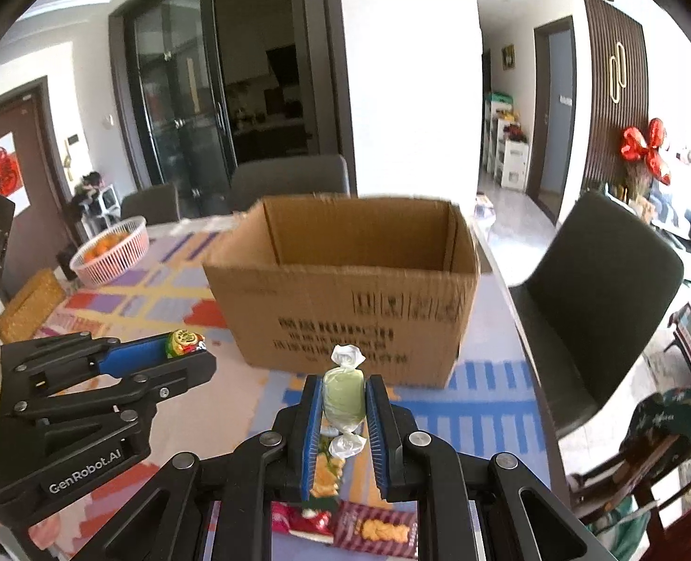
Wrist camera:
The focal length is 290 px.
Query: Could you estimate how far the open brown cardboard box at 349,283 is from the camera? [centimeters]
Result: Looks like 21.1 cm.
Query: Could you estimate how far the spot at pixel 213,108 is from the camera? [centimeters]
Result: Looks like 135.1 cm.
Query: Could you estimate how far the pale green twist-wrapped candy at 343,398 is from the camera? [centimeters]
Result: Looks like 11.1 cm.
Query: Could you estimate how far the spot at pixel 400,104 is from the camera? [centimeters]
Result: Looks like 112.2 cm.
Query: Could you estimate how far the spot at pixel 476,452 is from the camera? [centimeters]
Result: Looks like 21.7 cm.
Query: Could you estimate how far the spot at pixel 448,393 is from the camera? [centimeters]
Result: Looks like 27.6 cm.
